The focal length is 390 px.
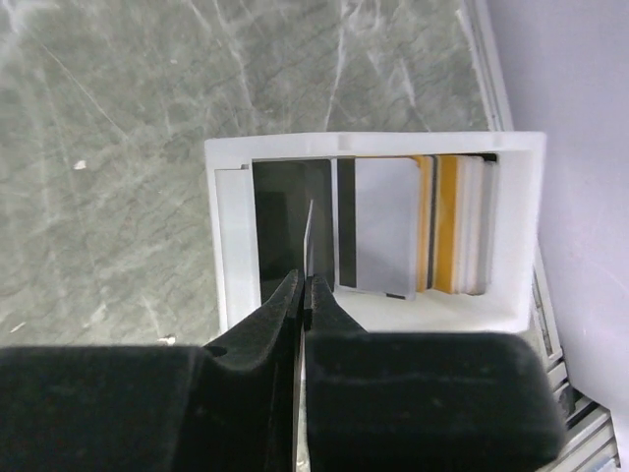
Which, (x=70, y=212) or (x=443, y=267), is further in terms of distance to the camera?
(x=443, y=267)

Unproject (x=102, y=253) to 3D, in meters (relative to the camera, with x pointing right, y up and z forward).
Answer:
(-0.124, -0.011, 0.217)

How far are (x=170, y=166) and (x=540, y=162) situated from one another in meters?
0.21

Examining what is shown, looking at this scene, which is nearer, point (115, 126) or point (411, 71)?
point (115, 126)

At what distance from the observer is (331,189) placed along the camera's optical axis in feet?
0.83

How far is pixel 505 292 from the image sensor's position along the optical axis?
24.1cm

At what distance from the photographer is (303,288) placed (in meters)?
0.12

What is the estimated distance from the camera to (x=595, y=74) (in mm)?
266

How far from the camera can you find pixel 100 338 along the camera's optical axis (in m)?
0.23

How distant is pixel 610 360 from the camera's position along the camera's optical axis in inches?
14.89

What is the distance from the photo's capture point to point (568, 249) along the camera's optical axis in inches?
14.05

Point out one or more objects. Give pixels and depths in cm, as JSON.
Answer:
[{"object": "thin credit card", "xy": [309, 236], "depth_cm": 25.8}, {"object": "white plastic tray", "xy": [373, 145], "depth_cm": 17.7}]

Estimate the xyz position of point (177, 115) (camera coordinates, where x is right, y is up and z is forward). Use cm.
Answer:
(-8.2, 6.7, 21.8)

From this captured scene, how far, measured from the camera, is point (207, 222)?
234 mm

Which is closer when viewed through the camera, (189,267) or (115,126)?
(115,126)

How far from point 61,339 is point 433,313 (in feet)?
0.72

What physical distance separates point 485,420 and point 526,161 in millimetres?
223

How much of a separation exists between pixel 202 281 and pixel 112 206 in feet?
0.22
